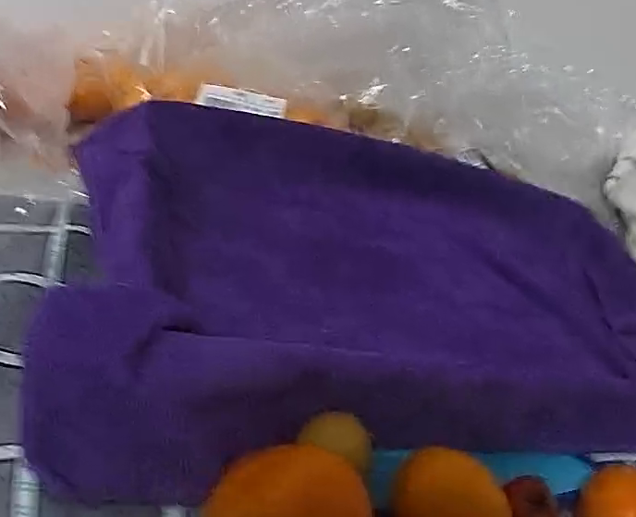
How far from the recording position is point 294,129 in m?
0.336

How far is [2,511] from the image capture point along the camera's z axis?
0.121 meters

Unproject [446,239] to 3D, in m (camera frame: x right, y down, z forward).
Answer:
(0.077, -0.014, 0.340)

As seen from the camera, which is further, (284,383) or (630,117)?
(630,117)

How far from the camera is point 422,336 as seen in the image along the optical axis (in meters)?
0.246

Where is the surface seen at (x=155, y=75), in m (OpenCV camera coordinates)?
(-0.104, -0.128, 0.363)

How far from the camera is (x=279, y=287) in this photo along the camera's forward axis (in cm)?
24.2

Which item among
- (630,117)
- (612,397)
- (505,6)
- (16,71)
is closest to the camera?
(612,397)

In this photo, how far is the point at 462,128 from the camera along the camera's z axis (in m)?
0.431

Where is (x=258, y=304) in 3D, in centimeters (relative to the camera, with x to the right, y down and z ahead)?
(-2.4, 1.9, 22.7)

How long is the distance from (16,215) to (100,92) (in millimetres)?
158

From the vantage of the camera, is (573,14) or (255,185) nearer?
(255,185)

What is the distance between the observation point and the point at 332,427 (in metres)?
0.161

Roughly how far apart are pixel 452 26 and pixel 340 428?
1.299ft

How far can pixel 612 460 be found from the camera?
226 mm

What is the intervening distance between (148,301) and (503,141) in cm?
39.3

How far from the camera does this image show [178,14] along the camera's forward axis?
37.1cm

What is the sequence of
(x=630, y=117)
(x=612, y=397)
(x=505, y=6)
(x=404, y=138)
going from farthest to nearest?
(x=630, y=117)
(x=505, y=6)
(x=404, y=138)
(x=612, y=397)

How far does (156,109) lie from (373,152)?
0.436 feet

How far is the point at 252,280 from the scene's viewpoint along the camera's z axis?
240mm

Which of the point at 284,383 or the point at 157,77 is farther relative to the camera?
the point at 157,77

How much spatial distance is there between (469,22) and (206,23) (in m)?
0.220

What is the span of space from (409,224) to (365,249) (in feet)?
0.186
